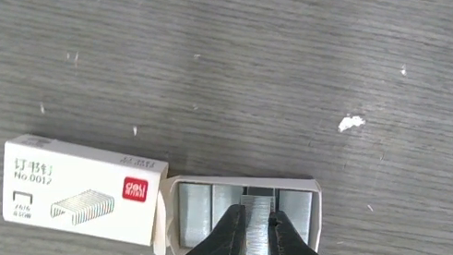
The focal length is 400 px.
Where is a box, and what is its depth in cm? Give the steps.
Pixel: (82, 190)
Endpoints: (4, 175), (155, 202)
Size in the image = √((155 − 4)² + (202 − 175)²) = 153 px
Physical size ≈ 5.3 cm
Distance = focal length × physical size ÷ size in the image = 400 × 5.3 ÷ 153 = 13.9 cm
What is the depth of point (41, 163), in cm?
13.7
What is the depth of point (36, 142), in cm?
14.1
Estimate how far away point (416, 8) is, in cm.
14.3
